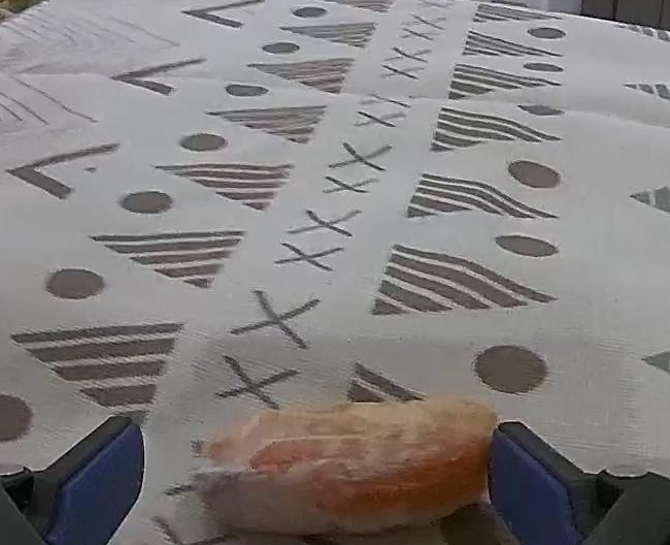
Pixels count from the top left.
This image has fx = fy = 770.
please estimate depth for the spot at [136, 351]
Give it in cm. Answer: It's about 20.2cm away.
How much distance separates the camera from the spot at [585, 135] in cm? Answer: Its depth is about 28.5cm.
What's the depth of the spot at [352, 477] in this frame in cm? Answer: Depth: 14.8cm.
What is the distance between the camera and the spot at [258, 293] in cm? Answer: Somewhere near 21.6cm.
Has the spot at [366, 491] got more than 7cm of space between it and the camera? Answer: Yes
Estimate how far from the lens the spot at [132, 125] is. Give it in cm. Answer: I'd estimate 30.7cm.
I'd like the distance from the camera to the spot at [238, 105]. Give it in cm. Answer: That's 31.6cm.
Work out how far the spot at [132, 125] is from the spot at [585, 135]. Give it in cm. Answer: Straight line: 18.3cm.
